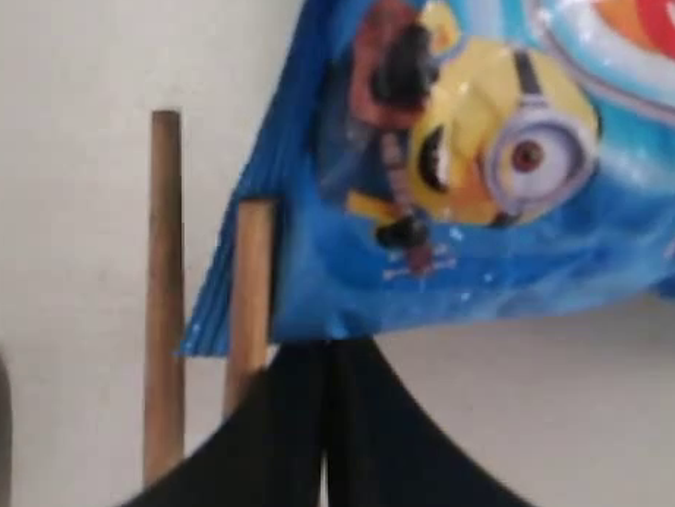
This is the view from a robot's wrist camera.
further back: the spot at (160, 367) or the spot at (536, 0): the spot at (160, 367)
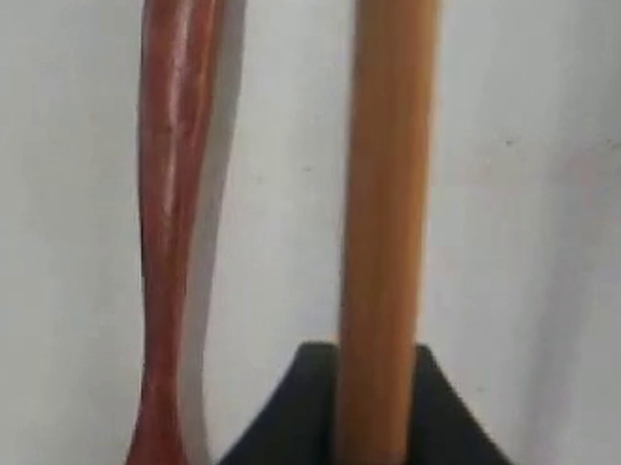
further back: the reddish-brown spoon @ (177, 177) or the spot at (125, 441): the spot at (125, 441)
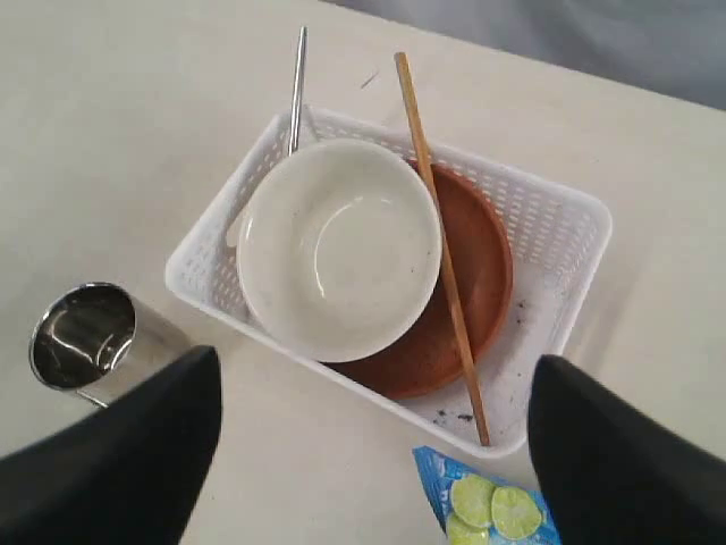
further back: the chopstick @ (446, 265) or the spot at (635, 486): the chopstick @ (446, 265)
